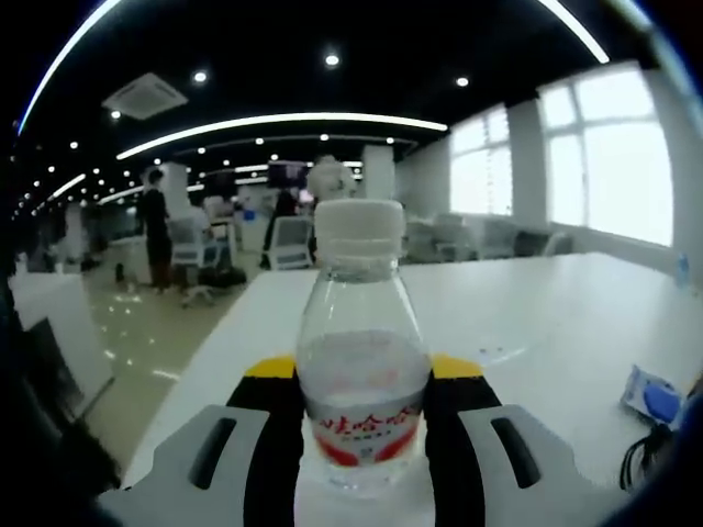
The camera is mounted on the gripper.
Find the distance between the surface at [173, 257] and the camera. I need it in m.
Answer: 1.98 metres
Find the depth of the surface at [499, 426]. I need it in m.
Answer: 0.05 metres
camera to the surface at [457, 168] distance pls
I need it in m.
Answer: 3.96 metres
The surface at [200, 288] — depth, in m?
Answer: 2.29 metres
